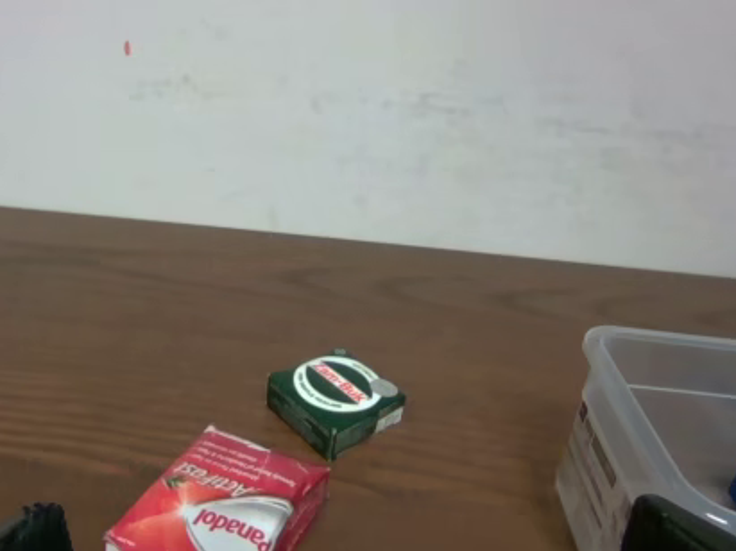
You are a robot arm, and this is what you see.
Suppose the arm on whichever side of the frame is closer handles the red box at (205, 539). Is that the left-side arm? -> Yes
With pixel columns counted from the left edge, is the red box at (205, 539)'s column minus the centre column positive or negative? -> Negative
